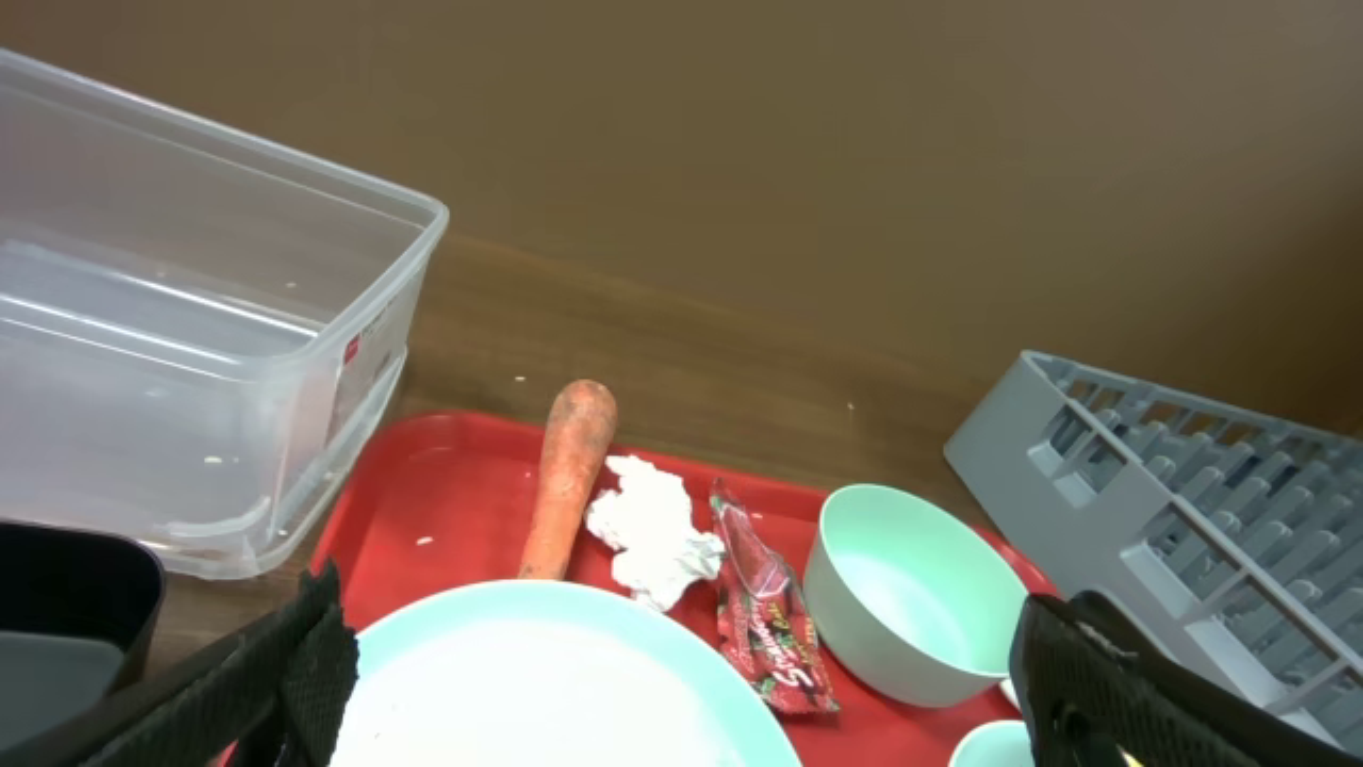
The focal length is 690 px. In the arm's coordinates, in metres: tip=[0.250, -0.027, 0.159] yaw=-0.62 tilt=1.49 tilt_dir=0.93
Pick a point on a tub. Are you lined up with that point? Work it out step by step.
Tub: pixel (192, 365)
Spot straight below the gripper: below the image
Error right in the image ≈ -0.129 m
Error up in the image ≈ 0.112 m
Image right, in the arm's axes = (cos(yaw), sin(yaw)) = (cos(-0.62), sin(-0.62)) = (0.814, -0.581)
Image up, in the arm's axes = (-sin(yaw), cos(yaw)) = (0.581, 0.814)
Move = error right * image right + error up * image up = -0.129 * (0.814, -0.581) + 0.112 * (0.581, 0.814) = (-0.040, 0.166) m
Goal = tip + move = (0.250, -0.027) + (-0.040, 0.166) = (0.210, 0.139) m
Distance to move = sqrt((-0.040)^2 + 0.166^2) = 0.171 m
Lined up (within 0.02 m)? 0.171 >= 0.02, so no
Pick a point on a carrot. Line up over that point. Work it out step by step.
Carrot: pixel (567, 474)
Spot straight below the gripper: below the image
Error right in the image ≈ -0.008 m
Error up in the image ≈ 0.193 m
Image right, in the arm's axes = (cos(yaw), sin(yaw)) = (cos(-0.62), sin(-0.62)) = (0.814, -0.581)
Image up, in the arm's axes = (-sin(yaw), cos(yaw)) = (0.581, 0.814)
Move = error right * image right + error up * image up = -0.008 * (0.814, -0.581) + 0.193 * (0.581, 0.814) = (0.106, 0.162) m
Goal = tip + move = (0.250, -0.027) + (0.106, 0.162) = (0.356, 0.135) m
Distance to move = sqrt(0.106^2 + 0.162^2) = 0.194 m
Lined up before moving (within 0.02 m)? 0.194 >= 0.02, so no
